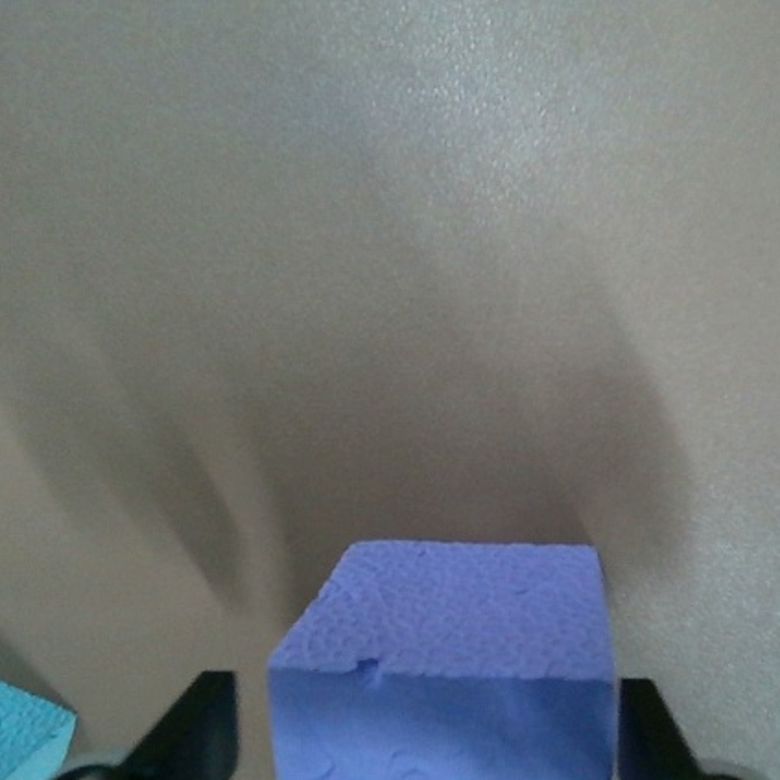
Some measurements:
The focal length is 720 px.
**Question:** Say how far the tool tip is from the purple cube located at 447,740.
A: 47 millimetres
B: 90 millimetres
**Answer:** A

